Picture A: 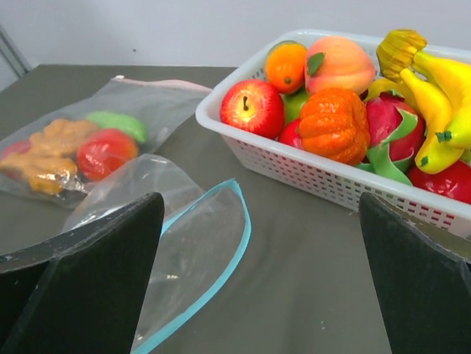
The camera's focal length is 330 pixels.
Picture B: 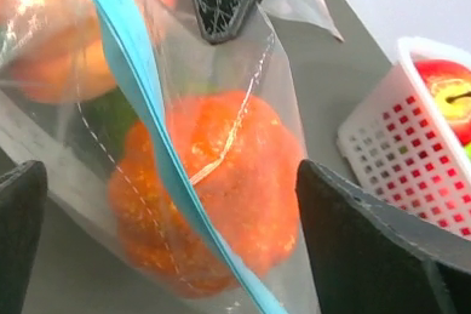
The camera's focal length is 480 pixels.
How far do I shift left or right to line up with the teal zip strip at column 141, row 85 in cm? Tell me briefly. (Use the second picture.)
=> Close to 0.7 centimetres left.
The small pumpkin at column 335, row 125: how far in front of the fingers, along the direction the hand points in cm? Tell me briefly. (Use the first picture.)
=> Around 13.3 centimetres to go.
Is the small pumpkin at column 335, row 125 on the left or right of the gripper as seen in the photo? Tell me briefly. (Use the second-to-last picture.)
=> Right.
